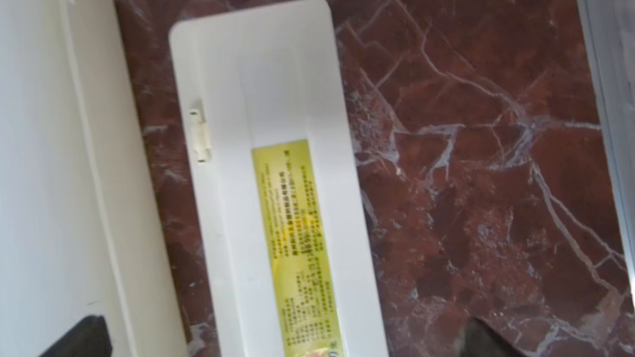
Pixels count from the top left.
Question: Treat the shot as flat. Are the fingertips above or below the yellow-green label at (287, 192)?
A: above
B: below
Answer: B

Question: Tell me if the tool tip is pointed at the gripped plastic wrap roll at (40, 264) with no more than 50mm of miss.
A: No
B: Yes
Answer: A

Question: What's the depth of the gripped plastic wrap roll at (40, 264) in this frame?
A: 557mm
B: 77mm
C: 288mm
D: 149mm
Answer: D

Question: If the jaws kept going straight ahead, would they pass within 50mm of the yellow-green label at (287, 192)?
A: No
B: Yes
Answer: B

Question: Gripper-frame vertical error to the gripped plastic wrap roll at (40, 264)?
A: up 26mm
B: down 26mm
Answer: B

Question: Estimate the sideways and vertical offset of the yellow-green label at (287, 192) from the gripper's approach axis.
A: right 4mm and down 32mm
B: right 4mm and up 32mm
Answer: A

